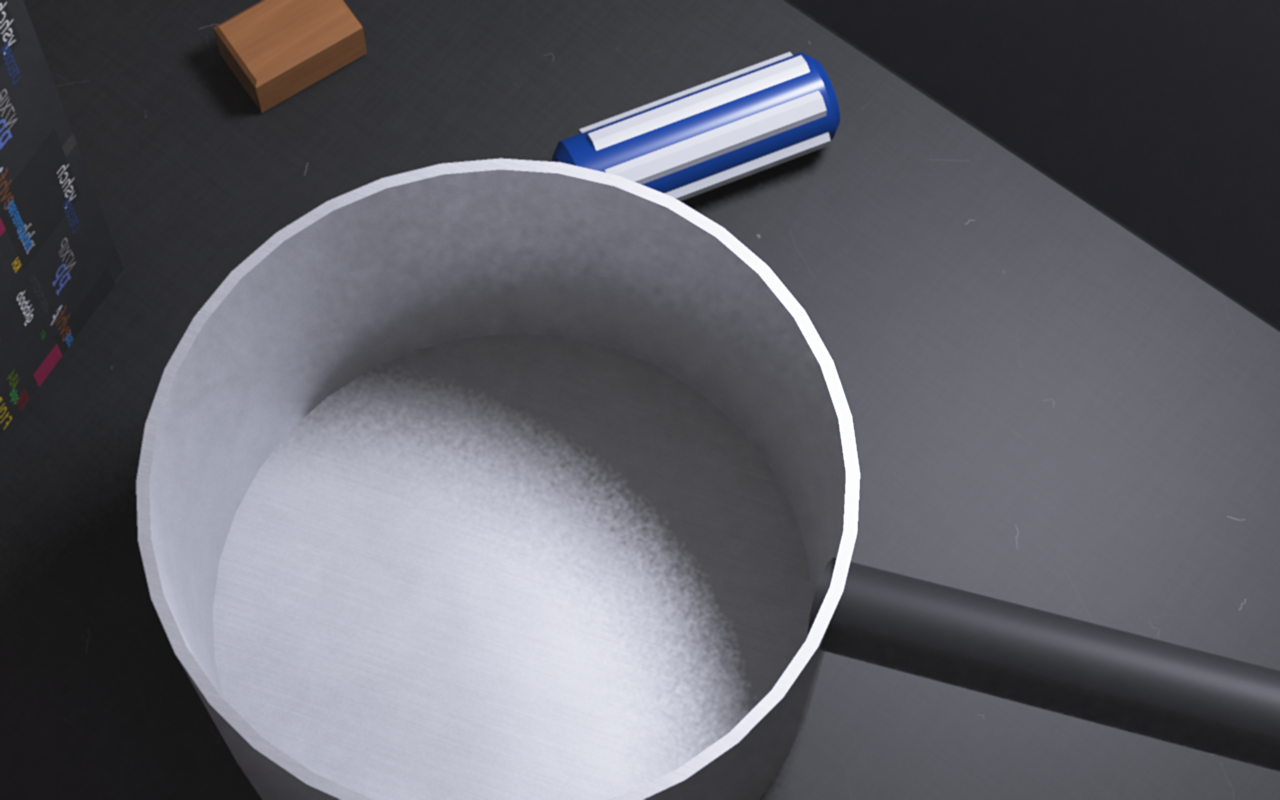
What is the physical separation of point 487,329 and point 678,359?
0.178 ft

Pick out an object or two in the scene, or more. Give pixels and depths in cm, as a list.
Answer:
- screwdriver [714, 129]: 78.1 cm

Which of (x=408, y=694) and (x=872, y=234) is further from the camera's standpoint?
(x=872, y=234)

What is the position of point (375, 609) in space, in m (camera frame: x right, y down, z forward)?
(-0.070, 0.055, 0.749)

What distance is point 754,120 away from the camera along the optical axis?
0.78m

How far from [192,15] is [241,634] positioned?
193mm

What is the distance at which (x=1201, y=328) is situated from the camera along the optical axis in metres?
0.79

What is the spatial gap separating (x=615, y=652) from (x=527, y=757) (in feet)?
0.12

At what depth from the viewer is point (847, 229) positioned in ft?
2.62

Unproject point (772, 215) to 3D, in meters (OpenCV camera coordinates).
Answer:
(0.037, -0.052, 0.800)

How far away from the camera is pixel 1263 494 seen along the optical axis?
0.77m

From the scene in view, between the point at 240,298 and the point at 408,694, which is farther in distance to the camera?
the point at 408,694

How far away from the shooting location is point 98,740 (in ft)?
2.42

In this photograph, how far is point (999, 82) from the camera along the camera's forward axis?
1187 mm

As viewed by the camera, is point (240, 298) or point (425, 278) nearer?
point (240, 298)

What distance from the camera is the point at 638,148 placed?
0.78 m

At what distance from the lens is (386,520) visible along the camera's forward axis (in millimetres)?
759

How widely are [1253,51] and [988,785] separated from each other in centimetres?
41.0
